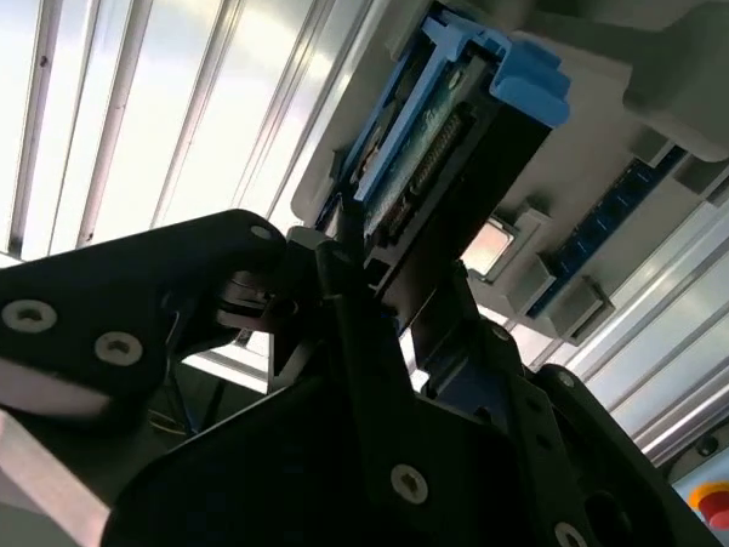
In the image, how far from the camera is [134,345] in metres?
0.069

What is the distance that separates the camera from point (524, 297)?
11.54 inches

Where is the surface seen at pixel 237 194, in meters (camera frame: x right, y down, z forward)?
(-0.077, -0.048, 0.290)

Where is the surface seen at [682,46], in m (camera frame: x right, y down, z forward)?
(0.076, -0.055, 0.116)

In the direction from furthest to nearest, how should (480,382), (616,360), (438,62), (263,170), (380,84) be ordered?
(616,360) → (263,170) → (380,84) → (438,62) → (480,382)

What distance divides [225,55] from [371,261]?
0.179 m

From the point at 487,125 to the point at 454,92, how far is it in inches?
0.67

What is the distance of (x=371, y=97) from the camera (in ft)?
0.828

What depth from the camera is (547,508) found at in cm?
7.0

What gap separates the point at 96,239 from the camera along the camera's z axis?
0.310 m

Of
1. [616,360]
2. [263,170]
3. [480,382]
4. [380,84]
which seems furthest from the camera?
[616,360]

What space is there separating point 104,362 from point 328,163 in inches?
8.59

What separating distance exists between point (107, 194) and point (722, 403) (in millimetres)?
468

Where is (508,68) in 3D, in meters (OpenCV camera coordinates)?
(0.030, -0.043, 0.101)

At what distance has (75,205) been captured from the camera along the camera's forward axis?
296mm

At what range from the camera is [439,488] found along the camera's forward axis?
2.61 inches

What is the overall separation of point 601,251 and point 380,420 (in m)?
0.266

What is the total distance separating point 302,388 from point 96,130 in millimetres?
258

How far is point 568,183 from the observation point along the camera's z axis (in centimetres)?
27.2

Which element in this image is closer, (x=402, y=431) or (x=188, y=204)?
(x=402, y=431)

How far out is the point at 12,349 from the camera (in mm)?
60

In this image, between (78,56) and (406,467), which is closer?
(406,467)

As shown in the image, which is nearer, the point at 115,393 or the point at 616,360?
the point at 115,393
